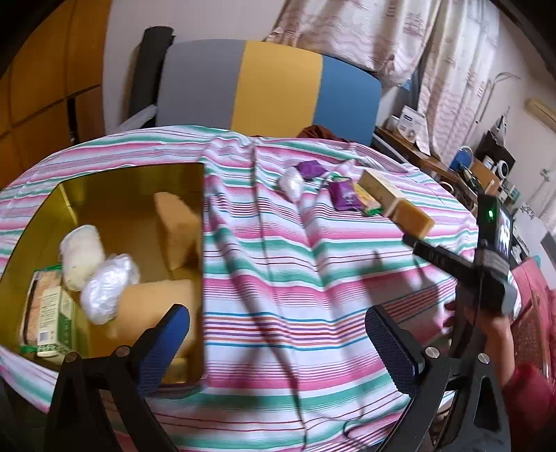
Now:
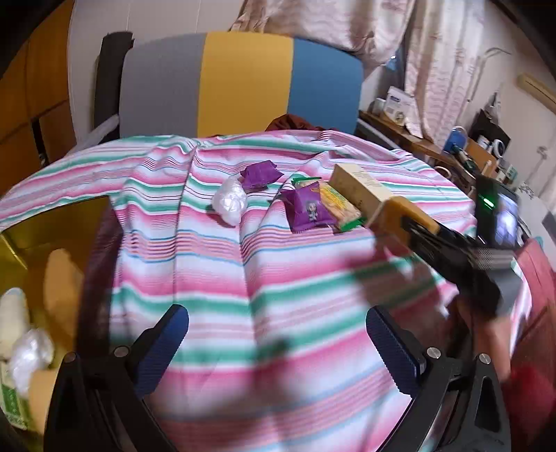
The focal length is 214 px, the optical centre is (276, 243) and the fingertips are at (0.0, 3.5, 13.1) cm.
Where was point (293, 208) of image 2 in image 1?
[335, 195]
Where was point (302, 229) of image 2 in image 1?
[342, 209]
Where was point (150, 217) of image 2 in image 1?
[227, 187]
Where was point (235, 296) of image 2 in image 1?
[303, 244]
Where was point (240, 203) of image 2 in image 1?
[300, 186]
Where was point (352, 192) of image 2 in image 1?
[375, 190]
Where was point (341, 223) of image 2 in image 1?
[367, 209]
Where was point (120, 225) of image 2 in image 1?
[205, 188]
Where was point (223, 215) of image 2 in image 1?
[288, 193]
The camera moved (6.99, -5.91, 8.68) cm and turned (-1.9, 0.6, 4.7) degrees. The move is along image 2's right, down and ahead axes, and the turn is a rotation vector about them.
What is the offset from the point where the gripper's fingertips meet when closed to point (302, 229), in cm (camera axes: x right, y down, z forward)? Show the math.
Same point in image 1: (342, 209)
Lens distortion: too large to triangulate
Estimated depth ~ 25.3 cm
Right of the camera = (x - centre x) * depth / focal length = (302 - 276) * 25.3 / 214 = 3.1 cm
Down from the camera = (y - centre y) * depth / focal length = (229 - 243) * 25.3 / 214 = -1.7 cm
From the fingertips = (right, down, depth) - fingertips = (3.1, -1.7, 25.3) - (0.0, 3.5, 13.1) = (3.1, -5.2, 12.2) cm
Would closing now pinch that exact spot? no
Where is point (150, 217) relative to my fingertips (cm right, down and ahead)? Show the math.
Same point in image 1: (227, 187)
Lens distortion: too large to triangulate
Estimated depth ~ 22.9 cm
Right of the camera ~ -15.5 cm
Down from the camera ~ -3.2 cm
From the fingertips = (right, down, depth) - fingertips = (-15.5, -3.2, 22.9) - (0.0, 3.5, 13.1) = (-15.5, -6.7, 9.8) cm
Would closing now pinch that exact spot? no
